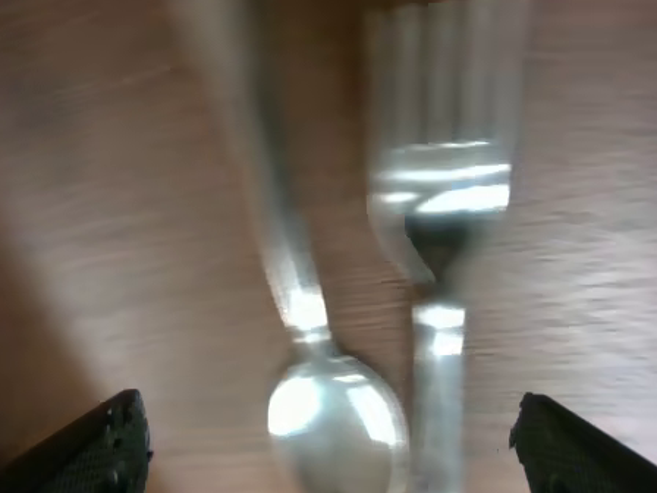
Query: Find the depth of pixel (244, 6). Measure in metres. Digits only.
Result: 0.101
Query: At which pixel can you see the loose steel fork, and how far away, in metres?
Result: (445, 275), 0.130 m
Query: Determine the distance from the loose steel spoon @ (321, 407) to pixel (563, 377). Measure in metres. Digits only.
Result: 0.078
